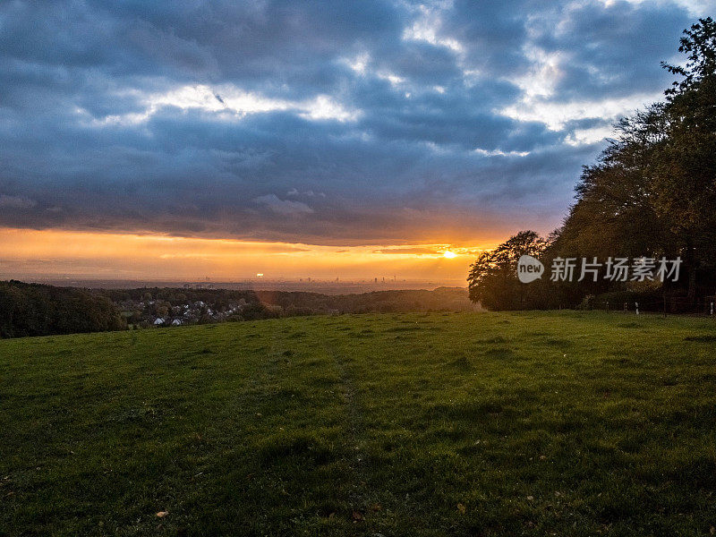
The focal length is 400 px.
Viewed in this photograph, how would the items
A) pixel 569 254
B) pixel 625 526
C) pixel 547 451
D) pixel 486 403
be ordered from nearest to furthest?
pixel 625 526 → pixel 547 451 → pixel 486 403 → pixel 569 254

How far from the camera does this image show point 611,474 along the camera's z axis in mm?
8477

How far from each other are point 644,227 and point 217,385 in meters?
46.6

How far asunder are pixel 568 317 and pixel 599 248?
59.1 ft

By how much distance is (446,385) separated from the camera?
1614cm

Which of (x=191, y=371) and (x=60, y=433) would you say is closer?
(x=60, y=433)

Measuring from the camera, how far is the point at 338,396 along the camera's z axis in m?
15.6

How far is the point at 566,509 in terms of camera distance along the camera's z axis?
25.0ft

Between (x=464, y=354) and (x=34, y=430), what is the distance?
60.5ft

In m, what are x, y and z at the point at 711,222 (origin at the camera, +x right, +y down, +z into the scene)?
(21.43, -2.80, 24.45)

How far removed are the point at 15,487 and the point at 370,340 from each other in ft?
70.5

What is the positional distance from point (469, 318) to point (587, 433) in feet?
105

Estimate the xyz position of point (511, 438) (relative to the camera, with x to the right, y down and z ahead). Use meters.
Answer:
(4.08, 4.51, 10.70)

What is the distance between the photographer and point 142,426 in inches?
535

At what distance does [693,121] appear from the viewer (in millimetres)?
17562

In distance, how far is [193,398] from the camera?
1636 centimetres

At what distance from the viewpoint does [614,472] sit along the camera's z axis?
8609mm

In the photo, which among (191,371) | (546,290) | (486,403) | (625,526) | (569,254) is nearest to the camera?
(625,526)

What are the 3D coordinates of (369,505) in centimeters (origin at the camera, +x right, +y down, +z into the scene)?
(23, 486, 827)

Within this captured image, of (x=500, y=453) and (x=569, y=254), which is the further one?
(x=569, y=254)

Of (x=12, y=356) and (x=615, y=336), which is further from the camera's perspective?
(x=12, y=356)

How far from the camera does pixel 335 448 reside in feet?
35.2

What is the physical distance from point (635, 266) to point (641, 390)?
1828 inches
